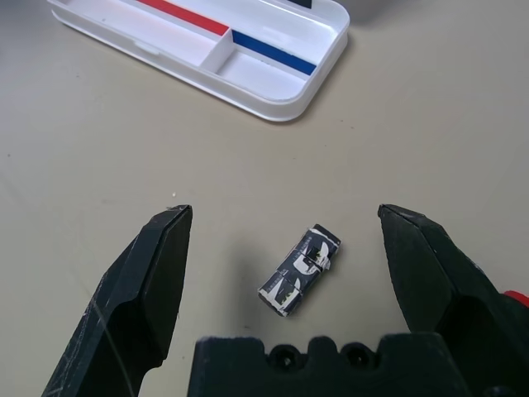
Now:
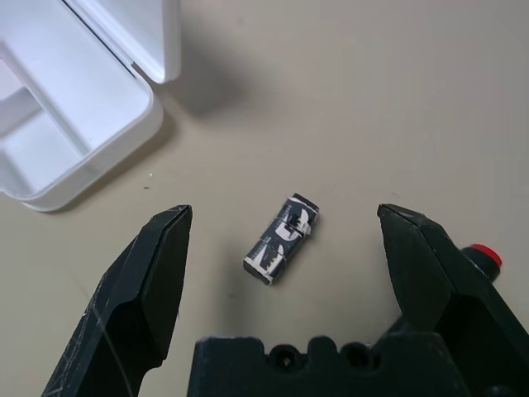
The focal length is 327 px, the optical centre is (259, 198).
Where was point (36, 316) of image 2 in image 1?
[59, 331]
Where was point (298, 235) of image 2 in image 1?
[317, 269]
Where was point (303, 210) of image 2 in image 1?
[324, 243]
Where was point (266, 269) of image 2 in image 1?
[281, 303]
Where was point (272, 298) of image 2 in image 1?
[286, 331]
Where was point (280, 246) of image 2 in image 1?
[297, 279]
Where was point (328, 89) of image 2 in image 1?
[358, 112]
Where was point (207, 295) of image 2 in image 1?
[222, 323]
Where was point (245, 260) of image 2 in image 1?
[260, 292]
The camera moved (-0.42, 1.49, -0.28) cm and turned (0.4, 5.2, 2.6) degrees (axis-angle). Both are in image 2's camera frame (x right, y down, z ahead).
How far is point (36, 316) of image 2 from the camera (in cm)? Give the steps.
Same point in image 1: (59, 331)
Lens distortion: small
Corrected for the turn = (59, 331) rotated by (-0.4, -5.2, -2.6) degrees = (22, 352)
Shift in y = 352 - 316 = 36 px
Pixels from centre = 352 - 198 = 154 px
Depth = (focal length * move down - pixels from centre * move ahead) / shift = (327 * 1.49 - 154 * (-0.28)) / 36 = (487.23 - (-43.12)) / 36 = 530.35 / 36 = 14.7 cm
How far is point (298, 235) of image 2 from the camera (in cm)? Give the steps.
Same point in image 1: (317, 269)
Lens distortion: small
Corrected for the turn = (317, 269) rotated by (-0.4, -5.2, -2.6) degrees = (290, 269)
Shift in y = 269 - 235 = 34 px
Pixels from centre = 269 - 198 = 71 px
Depth = (focal length * move down - pixels from centre * move ahead) / shift = (327 * 1.49 - 71 * (-0.28)) / 34 = (487.23 - (-19.88)) / 34 = 507.11 / 34 = 14.9 cm
